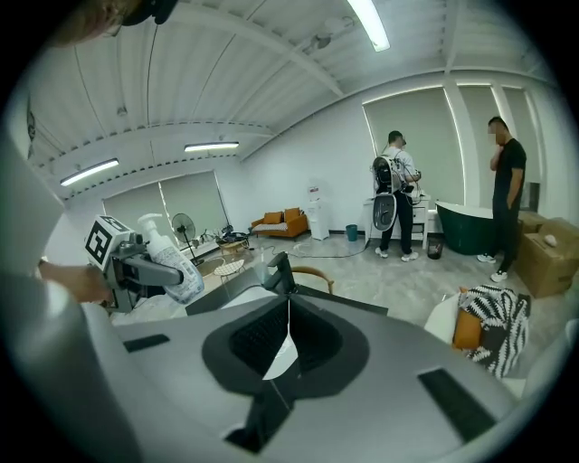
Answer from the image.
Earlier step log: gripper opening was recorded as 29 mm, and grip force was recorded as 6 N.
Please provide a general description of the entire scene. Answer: The photo is a wide, fisheye view of a bright room with white walls, a ribbed white ceiling and covered windows. An orange sofa, a standing fan, a dark green tub and cardboard boxes are visible, and some people are standing in the background. Dark gripper parts and pale grey surfaces occupy the foreground.
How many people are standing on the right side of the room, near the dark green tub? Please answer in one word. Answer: Two
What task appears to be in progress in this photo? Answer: A pump bottle appears to be being handled with a gripper.
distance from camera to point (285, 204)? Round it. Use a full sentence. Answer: Point (285, 204) appears at a camera distance of 3.7 m.
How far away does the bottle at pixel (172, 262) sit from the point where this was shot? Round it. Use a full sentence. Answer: Along the camera's viewing axis, the bottle at pixel (172, 262) is 0.2 m out.
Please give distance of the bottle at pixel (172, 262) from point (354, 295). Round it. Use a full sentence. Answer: The bottle at pixel (172, 262) and point (354, 295) sit about 1.6 m from each other.
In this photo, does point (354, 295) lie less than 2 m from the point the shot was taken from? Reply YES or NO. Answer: YES
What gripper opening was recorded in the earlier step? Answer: The recorded gripper opening was 29 mm.
